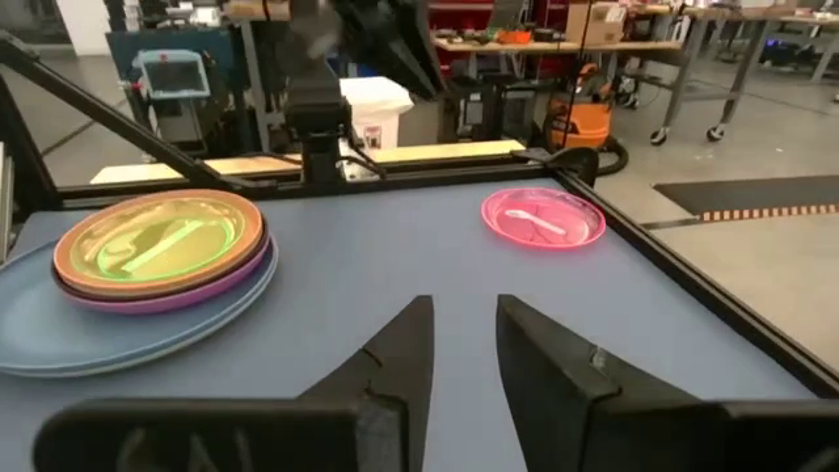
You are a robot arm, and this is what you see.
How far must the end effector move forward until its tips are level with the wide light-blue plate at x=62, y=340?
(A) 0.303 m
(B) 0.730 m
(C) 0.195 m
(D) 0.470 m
(C) 0.195 m
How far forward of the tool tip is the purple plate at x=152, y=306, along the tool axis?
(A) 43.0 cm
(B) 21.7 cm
(B) 21.7 cm
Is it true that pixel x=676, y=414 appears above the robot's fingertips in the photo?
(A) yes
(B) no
(B) no
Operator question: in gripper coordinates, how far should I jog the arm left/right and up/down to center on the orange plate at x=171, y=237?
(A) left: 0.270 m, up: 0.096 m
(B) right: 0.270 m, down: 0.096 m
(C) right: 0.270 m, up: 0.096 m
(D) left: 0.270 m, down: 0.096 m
(D) left: 0.270 m, down: 0.096 m
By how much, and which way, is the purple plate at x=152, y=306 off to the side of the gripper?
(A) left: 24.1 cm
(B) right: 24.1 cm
(A) left: 24.1 cm
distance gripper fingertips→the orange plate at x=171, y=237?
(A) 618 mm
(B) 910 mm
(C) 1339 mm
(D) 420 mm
(D) 420 mm
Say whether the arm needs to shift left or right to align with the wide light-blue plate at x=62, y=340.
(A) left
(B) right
(A) left
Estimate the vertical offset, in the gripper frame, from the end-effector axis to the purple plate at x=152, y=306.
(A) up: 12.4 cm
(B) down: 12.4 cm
(B) down: 12.4 cm
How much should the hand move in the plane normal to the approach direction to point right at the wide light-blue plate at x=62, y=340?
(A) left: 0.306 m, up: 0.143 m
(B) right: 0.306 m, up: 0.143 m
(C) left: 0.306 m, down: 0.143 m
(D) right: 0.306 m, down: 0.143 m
(C) left: 0.306 m, down: 0.143 m
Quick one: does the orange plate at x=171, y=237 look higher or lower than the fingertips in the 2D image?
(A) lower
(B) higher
(B) higher
